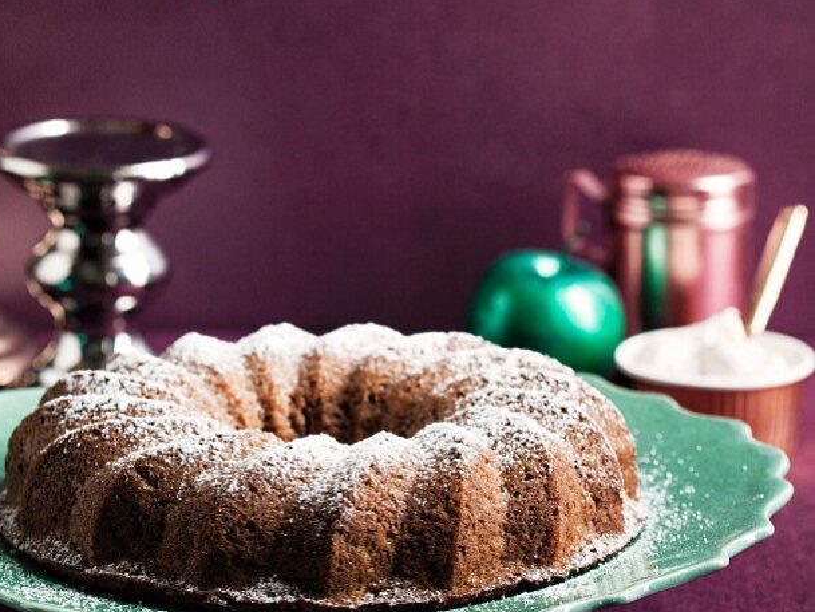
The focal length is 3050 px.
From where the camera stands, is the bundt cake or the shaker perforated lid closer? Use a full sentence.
Of the shaker perforated lid and the bundt cake, the one nearer the lens is the bundt cake.
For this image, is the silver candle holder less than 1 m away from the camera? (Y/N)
N
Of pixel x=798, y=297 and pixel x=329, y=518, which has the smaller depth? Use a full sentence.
Pixel x=798, y=297 and pixel x=329, y=518 differ in depth, and the closer of them is pixel x=329, y=518.
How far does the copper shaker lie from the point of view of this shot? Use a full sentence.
From the look of it, the copper shaker is 1.45 m from the camera.
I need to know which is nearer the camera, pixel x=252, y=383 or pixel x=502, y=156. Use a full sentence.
Between pixel x=502, y=156 and pixel x=252, y=383, the nearer to the camera turns out to be pixel x=252, y=383.
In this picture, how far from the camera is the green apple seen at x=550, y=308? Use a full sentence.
The camera is separated from the green apple seen at x=550, y=308 by 1.38 m.
